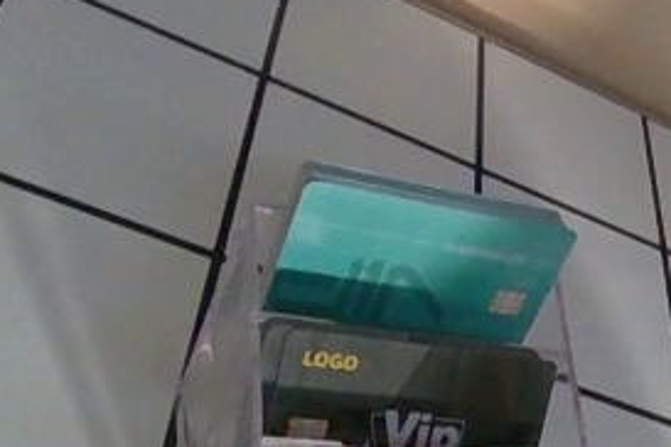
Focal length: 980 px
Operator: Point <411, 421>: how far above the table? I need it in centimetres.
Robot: 4.6
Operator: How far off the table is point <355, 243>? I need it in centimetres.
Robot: 6.6
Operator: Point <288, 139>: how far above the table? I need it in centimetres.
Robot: 0.0
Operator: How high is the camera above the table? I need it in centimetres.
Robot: 24.9
